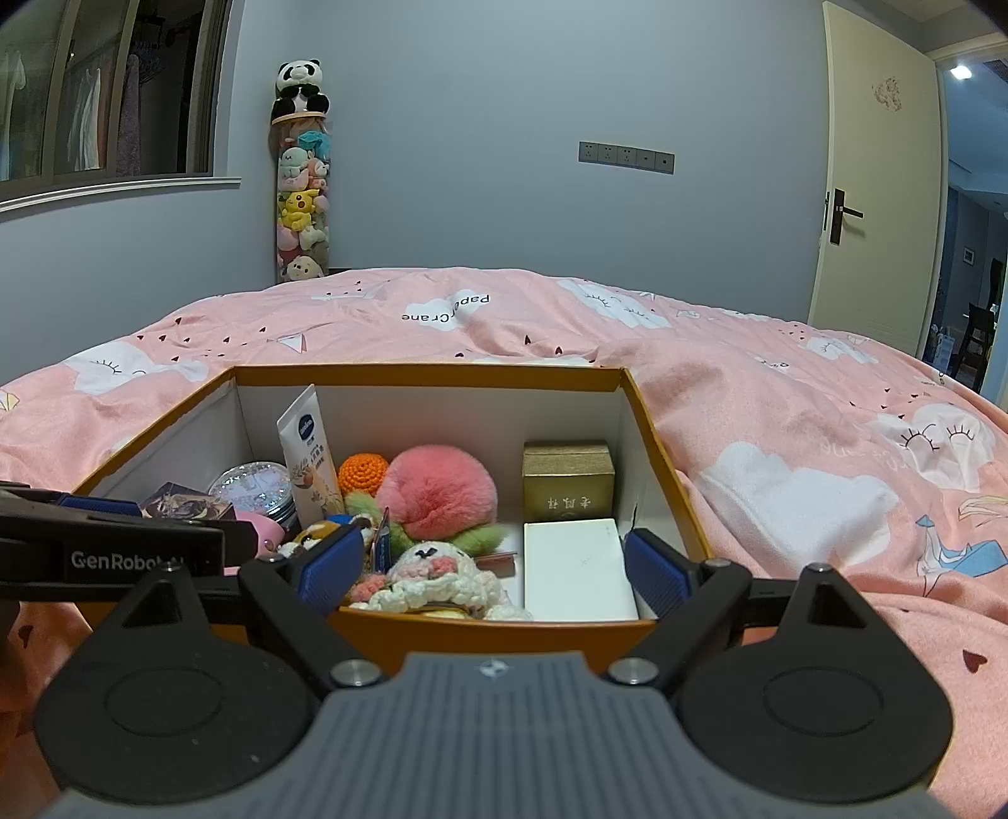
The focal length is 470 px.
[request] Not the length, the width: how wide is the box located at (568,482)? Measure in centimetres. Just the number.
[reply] 5.9
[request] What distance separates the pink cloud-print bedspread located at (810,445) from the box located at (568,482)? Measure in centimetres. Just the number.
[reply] 20.2
